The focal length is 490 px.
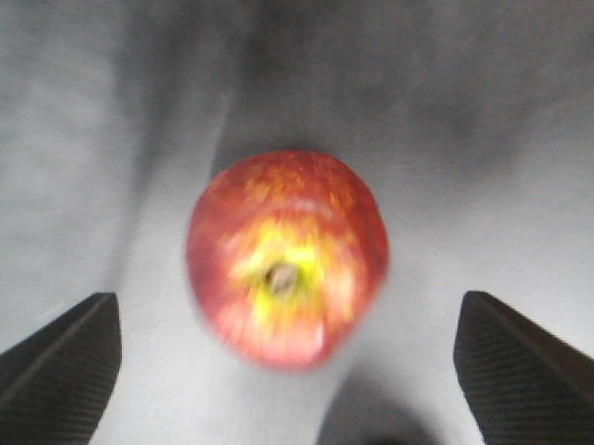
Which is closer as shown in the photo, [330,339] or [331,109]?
[330,339]

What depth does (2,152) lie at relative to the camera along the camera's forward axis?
21.7 centimetres

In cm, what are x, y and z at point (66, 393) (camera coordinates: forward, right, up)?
(9.3, -4.3, -3.2)

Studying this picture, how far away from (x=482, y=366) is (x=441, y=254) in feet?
0.353

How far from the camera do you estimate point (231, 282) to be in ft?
0.451

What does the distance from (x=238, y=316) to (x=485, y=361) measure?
6.5 centimetres

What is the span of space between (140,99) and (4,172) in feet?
0.230

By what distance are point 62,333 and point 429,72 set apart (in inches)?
6.73

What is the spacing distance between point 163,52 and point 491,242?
0.162m

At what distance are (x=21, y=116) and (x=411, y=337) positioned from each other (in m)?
0.198

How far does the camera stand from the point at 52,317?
226mm

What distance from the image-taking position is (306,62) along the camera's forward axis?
8.15 inches

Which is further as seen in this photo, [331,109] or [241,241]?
[331,109]

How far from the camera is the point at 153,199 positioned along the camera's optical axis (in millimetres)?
217

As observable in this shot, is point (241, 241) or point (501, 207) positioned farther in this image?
point (501, 207)

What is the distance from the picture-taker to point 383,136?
8.21 inches

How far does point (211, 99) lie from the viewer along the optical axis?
8.28 inches

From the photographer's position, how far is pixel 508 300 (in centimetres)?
21.5

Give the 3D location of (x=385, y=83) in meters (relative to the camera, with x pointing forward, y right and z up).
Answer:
(0.206, 0.037, 0.059)

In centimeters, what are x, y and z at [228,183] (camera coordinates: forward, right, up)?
(14.7, -2.1, 1.2)

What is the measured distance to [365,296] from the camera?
0.468 feet
